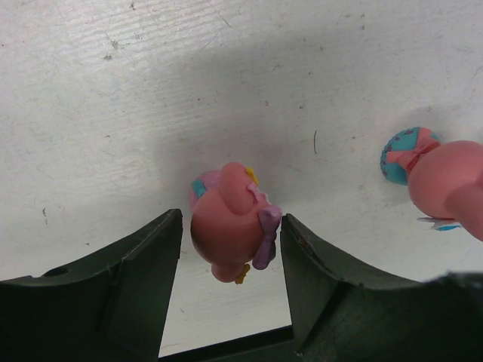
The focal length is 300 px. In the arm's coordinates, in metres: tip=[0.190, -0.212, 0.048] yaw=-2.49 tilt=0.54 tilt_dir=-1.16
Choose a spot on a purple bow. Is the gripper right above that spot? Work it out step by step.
Purple bow: pixel (269, 219)
Going straight down, the gripper lands at: (230, 218)
Gap right in the picture ≈ 0.015 m
Gap up in the picture ≈ 0.008 m
Picture right, in the arm's axes = (cos(yaw), sin(yaw)) = (cos(-2.49), sin(-2.49)) = (-0.795, -0.606)
Picture up, in the arm's axes = (-sin(yaw), cos(yaw)) = (0.606, -0.795)
Move = gap right · picture right + gap up · picture up = 0.015 · (-0.795, -0.606) + 0.008 · (0.606, -0.795) = (-0.007, -0.015) m
New position = tip + move = (0.190, -0.212) + (-0.007, -0.015) = (0.183, -0.227) m
Distance to move = √((-0.007)² + (-0.015)²) = 0.017 m
Lined up (within 0.02 m)? 0.017 < 0.02, so yes
